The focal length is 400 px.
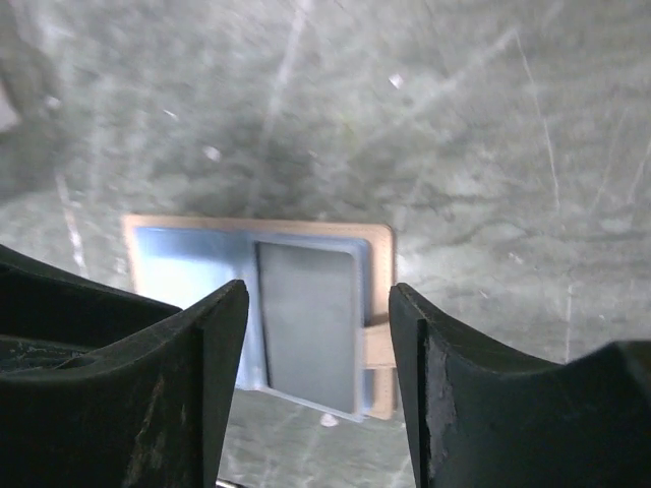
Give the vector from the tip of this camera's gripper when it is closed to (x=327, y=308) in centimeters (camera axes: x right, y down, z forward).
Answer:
(0.0, 1.7, 5.0)

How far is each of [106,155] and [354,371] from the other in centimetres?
18.4

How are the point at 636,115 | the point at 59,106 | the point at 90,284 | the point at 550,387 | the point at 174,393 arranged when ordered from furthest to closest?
the point at 59,106, the point at 90,284, the point at 636,115, the point at 174,393, the point at 550,387

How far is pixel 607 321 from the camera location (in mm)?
160

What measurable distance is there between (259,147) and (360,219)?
59 millimetres

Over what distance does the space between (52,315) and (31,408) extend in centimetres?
12.3

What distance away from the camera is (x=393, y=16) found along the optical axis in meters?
0.15

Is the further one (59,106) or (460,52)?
(59,106)

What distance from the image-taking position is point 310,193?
0.19m

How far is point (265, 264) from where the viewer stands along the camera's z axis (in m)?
0.20

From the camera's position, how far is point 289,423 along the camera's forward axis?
0.783ft

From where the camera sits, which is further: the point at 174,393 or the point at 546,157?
the point at 546,157

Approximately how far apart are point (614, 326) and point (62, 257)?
317mm

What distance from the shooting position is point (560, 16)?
13.7 centimetres

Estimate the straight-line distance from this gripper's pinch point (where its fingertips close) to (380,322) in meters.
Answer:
0.06

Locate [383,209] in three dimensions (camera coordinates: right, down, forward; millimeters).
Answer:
(23, -14, 179)

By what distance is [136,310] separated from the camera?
16.1cm

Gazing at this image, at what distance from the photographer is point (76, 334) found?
0.502 feet

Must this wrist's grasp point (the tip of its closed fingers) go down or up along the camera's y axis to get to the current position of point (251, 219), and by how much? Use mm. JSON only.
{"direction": "up", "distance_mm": 28}

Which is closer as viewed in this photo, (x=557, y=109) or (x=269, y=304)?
(x=557, y=109)

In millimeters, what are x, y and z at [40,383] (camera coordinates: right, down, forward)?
(-33, 16, 45)

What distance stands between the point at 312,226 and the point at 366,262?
3.1 cm

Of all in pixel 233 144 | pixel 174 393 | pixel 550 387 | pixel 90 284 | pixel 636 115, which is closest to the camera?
pixel 550 387

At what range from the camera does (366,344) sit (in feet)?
0.64

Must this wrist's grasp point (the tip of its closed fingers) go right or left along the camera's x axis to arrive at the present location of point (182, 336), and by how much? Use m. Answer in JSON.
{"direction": "left", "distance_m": 0.031}

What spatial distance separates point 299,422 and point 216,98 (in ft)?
0.61

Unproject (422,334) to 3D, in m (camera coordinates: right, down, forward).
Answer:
(0.021, 0.022, 0.094)
